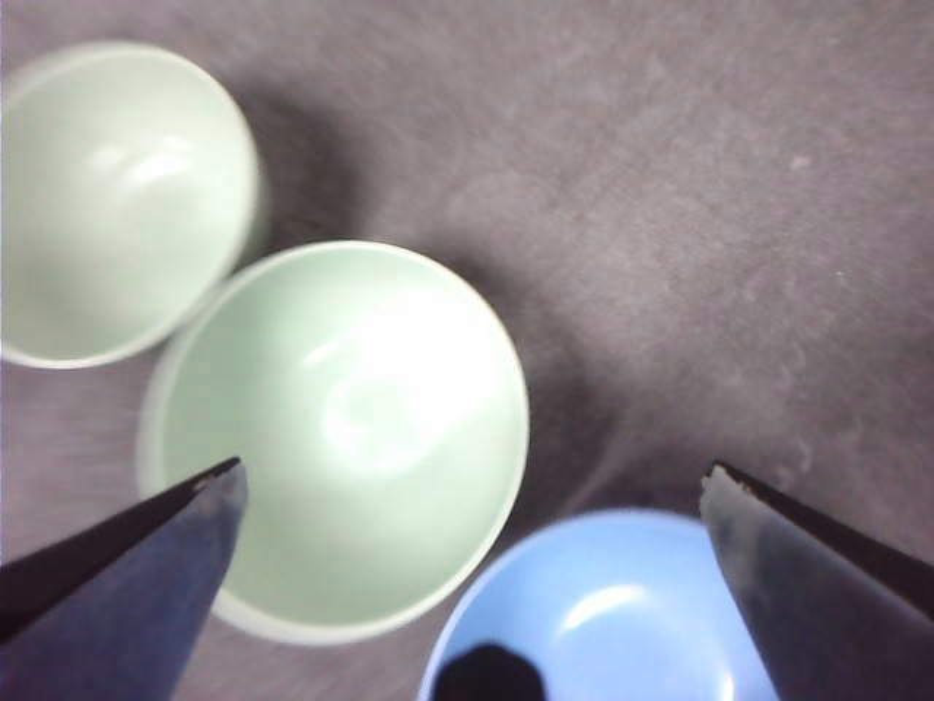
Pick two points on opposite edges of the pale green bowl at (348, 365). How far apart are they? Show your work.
Real size ≈ 13.6 cm
Edges: (239, 274), (440, 599)
Size in the image = √((440 − 239)² + (599 − 274)²) = 382 px
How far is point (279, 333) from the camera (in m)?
0.27
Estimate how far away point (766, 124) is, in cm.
28.3
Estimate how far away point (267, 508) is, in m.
0.26
